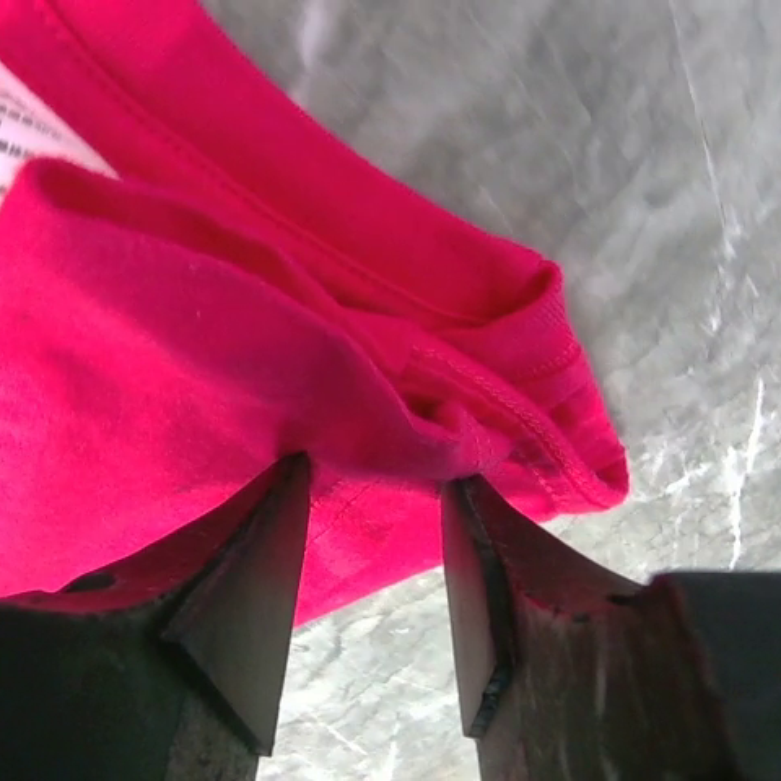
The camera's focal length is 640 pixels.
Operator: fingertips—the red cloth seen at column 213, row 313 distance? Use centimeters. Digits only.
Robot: 5.2
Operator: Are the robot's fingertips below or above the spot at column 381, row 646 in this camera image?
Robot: above
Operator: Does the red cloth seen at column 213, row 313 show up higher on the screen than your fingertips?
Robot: yes
